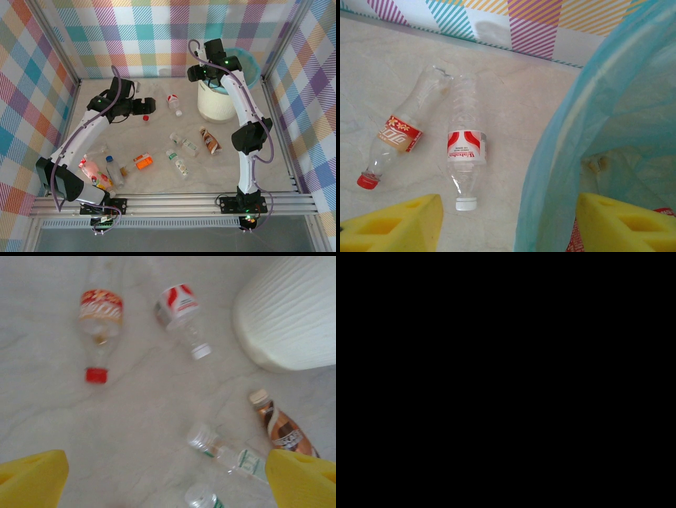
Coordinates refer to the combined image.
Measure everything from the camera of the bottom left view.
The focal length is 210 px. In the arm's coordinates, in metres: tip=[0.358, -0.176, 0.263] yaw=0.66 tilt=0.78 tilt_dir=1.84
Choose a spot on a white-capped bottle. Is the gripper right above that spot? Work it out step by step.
White-capped bottle: at (181, 308)
Where the gripper would land: (109, 443)
Offset right in the image ≈ 0.090 m
Offset up in the image ≈ 0.205 m
Image right, in the arm's axes = (cos(yaw), sin(yaw)) = (cos(0.66), sin(0.66)) = (0.790, 0.613)
Image up, in the arm's axes = (-sin(yaw), cos(yaw)) = (-0.613, 0.790)
Move = offset right × image right + offset up × image up = 0.090 × (0.790, 0.613) + 0.205 × (-0.613, 0.790) = (-0.055, 0.217) m
New position = tip + move = (0.358, -0.176) + (-0.055, 0.217) = (0.303, 0.041) m
Length of the move = √((-0.055)² + 0.217²) = 0.224 m
Lined up (within 0.02 m)? 0.224 ≥ 0.02, so no
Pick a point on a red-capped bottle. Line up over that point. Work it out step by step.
Red-capped bottle: at (100, 319)
Where the gripper would land: (109, 443)
Offset right in the image ≈ -0.029 m
Offset up in the image ≈ 0.165 m
Image right, in the arm's axes = (cos(yaw), sin(yaw)) = (cos(0.66), sin(0.66)) = (0.790, 0.613)
Image up, in the arm's axes = (-sin(yaw), cos(yaw)) = (-0.613, 0.790)
Move = offset right × image right + offset up × image up = -0.029 × (0.790, 0.613) + 0.165 × (-0.613, 0.790) = (-0.124, 0.113) m
New position = tip + move = (0.358, -0.176) + (-0.124, 0.113) = (0.234, -0.063) m
Length of the move = √((-0.124)² + 0.113²) = 0.168 m
Already lined up (within 0.02 m)? 0.168 ≥ 0.02, so no
